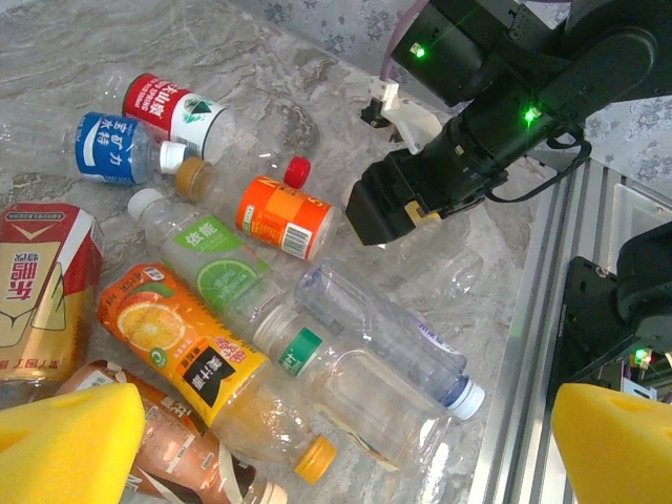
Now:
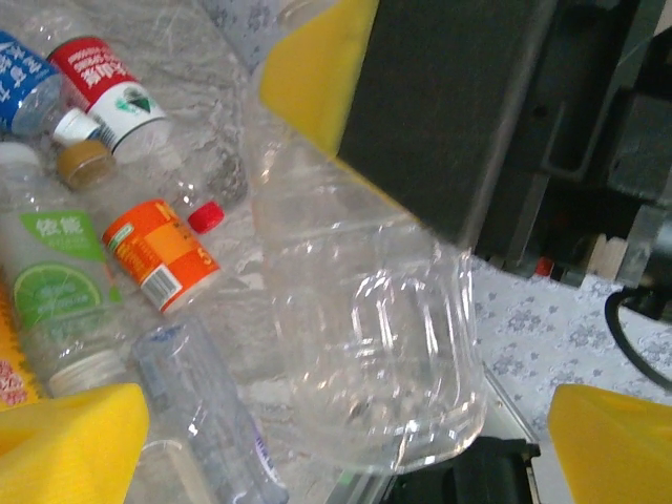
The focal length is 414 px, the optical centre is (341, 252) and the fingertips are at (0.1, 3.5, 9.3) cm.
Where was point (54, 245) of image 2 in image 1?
[205, 249]
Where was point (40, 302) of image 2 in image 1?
[219, 292]
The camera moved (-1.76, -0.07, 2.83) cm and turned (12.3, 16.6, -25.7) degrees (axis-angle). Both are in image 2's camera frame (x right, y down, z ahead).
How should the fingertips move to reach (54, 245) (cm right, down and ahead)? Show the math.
In image 1: (205, 249)
Lens distortion: small
With the camera's turn undone = (205, 249) rotated by (-12.3, -16.6, 25.7) degrees = (53, 244)
Disparity in x = 53 - 54 = -1 px, too small to triangulate
Depth ≈ 26.0 cm
Right of the camera ≈ -18.3 cm
Down from the camera ≈ -0.5 cm
From the fingertips = (right, down, depth) - fingertips = (-18.3, -0.5, 26.0) - (0.1, 3.5, 9.3) = (-18.4, -4.0, 16.7) cm
Between the fingers? no
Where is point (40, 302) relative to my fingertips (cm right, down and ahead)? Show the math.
In image 1: (219, 292)
Lens distortion: small
With the camera's turn undone = (219, 292) rotated by (-12.3, -16.6, 25.7) degrees = (40, 297)
Disparity in y = 297 - 302 = -5 px, too small to triangulate
Depth ≈ 24.2 cm
Right of the camera ≈ -17.9 cm
Down from the camera ≈ 3.0 cm
From the fingertips = (right, down, depth) - fingertips = (-17.9, 3.0, 24.2) - (0.1, 3.5, 9.3) = (-18.0, -0.5, 14.9) cm
Between the fingers? no
